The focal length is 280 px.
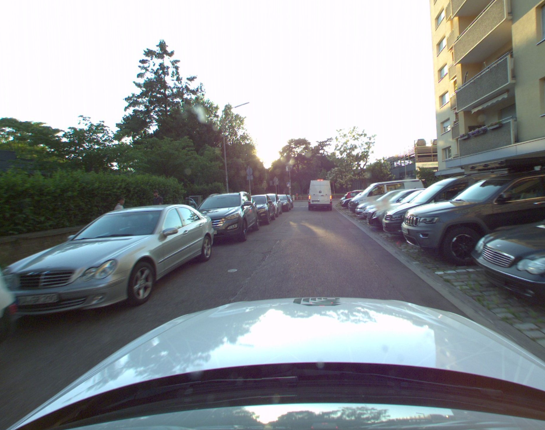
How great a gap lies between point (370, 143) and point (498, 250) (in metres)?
46.6

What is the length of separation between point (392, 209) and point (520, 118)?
798 centimetres

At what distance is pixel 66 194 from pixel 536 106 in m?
17.0

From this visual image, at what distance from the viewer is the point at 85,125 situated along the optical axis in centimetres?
1564

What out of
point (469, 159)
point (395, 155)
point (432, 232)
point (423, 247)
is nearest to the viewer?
point (432, 232)

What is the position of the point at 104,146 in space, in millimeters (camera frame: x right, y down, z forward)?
(-9033, -3803, 16799)

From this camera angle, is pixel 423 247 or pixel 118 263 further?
pixel 423 247

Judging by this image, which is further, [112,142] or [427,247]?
[112,142]

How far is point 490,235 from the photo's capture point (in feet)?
14.0

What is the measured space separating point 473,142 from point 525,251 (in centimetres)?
1317

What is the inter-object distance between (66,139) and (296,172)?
6043 cm

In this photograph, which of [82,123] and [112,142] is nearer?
[82,123]

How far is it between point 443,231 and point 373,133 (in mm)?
46698

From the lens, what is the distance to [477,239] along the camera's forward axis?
4.56 meters

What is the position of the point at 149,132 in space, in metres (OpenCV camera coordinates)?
(-15.36, -10.52, 38.12)

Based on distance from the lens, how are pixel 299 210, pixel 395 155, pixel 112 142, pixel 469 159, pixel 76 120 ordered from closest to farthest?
pixel 469 159 → pixel 76 120 → pixel 112 142 → pixel 299 210 → pixel 395 155

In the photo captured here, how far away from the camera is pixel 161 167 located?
2264 cm

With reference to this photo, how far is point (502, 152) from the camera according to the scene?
10769mm

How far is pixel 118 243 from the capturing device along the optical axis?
470 cm

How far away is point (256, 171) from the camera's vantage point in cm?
3294

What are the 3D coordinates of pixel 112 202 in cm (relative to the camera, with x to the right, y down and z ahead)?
(-616, -55, 1220)

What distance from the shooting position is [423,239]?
554 centimetres

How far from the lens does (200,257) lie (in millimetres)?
7166
